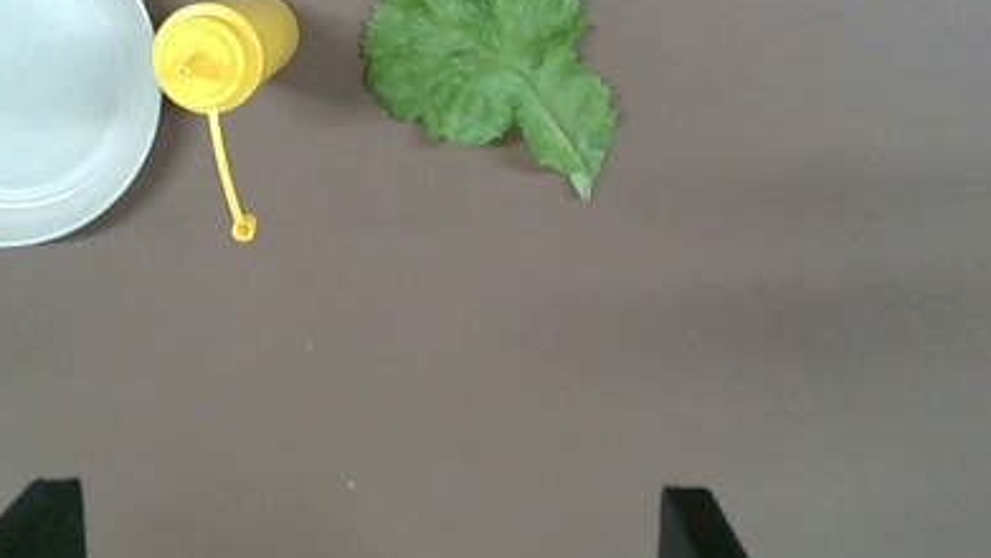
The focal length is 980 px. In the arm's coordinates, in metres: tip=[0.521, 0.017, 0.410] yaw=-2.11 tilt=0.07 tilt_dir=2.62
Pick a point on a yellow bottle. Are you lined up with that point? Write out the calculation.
Yellow bottle: at (216, 46)
Going straight down, the gripper lands at: (417, 125)
Offset right in the picture ≈ -0.079 m
Offset up in the picture ≈ 0.059 m
Picture right, in the arm's axes = (cos(yaw), sin(yaw)) = (cos(-2.11), sin(-2.11)) = (-0.513, -0.858)
Picture up, in the arm's axes = (-sin(yaw), cos(yaw)) = (0.858, -0.513)
Move = offset right × picture right + offset up × picture up = -0.079 × (-0.513, -0.858) + 0.059 × (0.858, -0.513) = (0.091, 0.038) m
Goal = tip + move = (0.521, 0.017) + (0.091, 0.038) = (0.612, 0.055) m
Distance to move = √(0.091² + 0.038²) = 0.099 m
Lined up (within 0.02 m)? 0.099 ≥ 0.02, so no
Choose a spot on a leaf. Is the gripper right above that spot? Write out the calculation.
Leaf: at (475, 31)
Going straight down, the gripper lands at: (417, 125)
Offset right in the picture ≈ 0.034 m
Offset up in the picture ≈ 0.055 m
Picture right, in the arm's axes = (cos(yaw), sin(yaw)) = (cos(-2.11), sin(-2.11)) = (-0.513, -0.858)
Picture up, in the arm's axes = (-sin(yaw), cos(yaw)) = (0.858, -0.513)
Move = offset right × picture right + offset up × picture up = 0.034 × (-0.513, -0.858) + 0.055 × (0.858, -0.513) = (0.030, -0.057) m
Goal = tip + move = (0.521, 0.017) + (0.030, -0.057) = (0.551, -0.040) m
Distance to move = √(0.030² + (-0.057)²) = 0.064 m
Lined up (within 0.02 m)? 0.064 ≥ 0.02, so no
